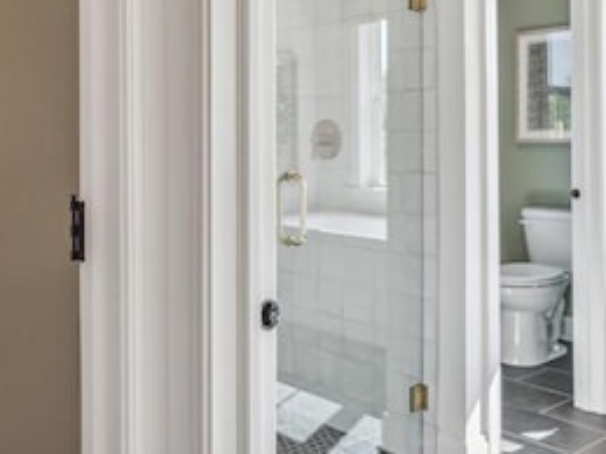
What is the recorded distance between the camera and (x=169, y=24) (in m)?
1.04

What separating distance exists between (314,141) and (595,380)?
1658mm

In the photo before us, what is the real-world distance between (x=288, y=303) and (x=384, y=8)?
113 cm

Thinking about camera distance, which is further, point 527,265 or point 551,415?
point 527,265

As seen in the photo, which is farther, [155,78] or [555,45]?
[555,45]

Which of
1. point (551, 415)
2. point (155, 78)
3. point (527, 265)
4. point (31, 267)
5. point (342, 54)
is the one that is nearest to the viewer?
point (155, 78)

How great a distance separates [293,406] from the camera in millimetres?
2931

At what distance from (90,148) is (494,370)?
2.04 metres

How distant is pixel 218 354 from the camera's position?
1.06 metres

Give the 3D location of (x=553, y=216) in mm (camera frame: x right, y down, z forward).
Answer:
(1352, -74, 4194)

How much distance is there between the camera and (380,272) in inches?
111

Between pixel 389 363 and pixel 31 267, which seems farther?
pixel 389 363

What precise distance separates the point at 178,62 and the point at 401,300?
1.91 m

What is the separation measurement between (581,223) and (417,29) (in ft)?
3.98

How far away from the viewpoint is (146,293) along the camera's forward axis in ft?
3.53

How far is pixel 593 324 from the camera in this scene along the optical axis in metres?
3.34

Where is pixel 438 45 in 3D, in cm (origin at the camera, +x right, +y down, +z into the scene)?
(48, -65, 263)

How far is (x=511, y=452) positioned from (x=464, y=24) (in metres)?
1.59

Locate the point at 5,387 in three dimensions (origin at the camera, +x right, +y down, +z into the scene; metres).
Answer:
(-0.61, 0.32, 1.53)

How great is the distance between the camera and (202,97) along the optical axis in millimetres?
1017

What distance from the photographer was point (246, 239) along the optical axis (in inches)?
41.5

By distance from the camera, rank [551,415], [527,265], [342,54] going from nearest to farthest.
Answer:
[342,54], [551,415], [527,265]

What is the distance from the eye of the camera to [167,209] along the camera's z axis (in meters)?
1.07
